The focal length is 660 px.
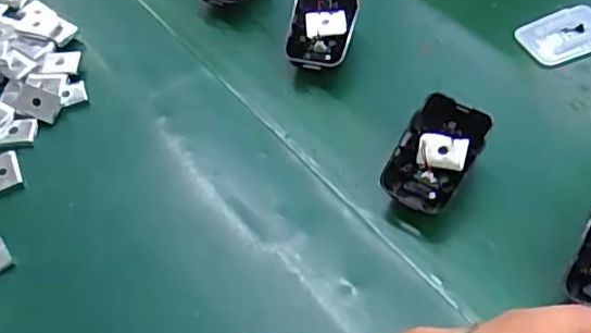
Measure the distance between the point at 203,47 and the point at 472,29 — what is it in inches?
7.98

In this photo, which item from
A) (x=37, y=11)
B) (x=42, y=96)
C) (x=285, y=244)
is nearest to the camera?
(x=285, y=244)

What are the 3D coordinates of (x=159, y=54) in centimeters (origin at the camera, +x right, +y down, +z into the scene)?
(-10.2, -8.3, 49.3)

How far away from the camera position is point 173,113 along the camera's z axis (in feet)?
1.44

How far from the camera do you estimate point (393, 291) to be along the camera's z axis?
0.36 metres

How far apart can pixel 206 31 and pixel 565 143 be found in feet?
0.90

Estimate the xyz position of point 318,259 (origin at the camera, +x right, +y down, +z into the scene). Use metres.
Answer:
(0.013, 0.052, 0.375)

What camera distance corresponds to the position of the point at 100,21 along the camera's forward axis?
0.53 m

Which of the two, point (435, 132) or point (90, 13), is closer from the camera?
point (435, 132)

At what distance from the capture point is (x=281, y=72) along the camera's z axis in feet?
1.53

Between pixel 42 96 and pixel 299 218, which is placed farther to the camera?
pixel 42 96

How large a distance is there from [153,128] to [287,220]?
0.371 feet

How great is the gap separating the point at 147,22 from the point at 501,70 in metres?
0.28

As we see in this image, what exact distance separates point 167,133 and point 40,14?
0.517ft

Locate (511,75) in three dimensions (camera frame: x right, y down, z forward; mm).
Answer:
(152, -64, 459)

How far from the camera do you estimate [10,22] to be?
19.78 inches

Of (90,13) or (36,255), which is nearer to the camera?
(36,255)

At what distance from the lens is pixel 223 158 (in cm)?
41.6

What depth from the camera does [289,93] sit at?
464mm

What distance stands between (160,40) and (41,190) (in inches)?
6.10

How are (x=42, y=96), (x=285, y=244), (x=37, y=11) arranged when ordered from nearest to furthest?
(x=285, y=244) → (x=42, y=96) → (x=37, y=11)

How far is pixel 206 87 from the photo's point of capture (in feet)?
1.47

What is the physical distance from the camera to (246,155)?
414 millimetres
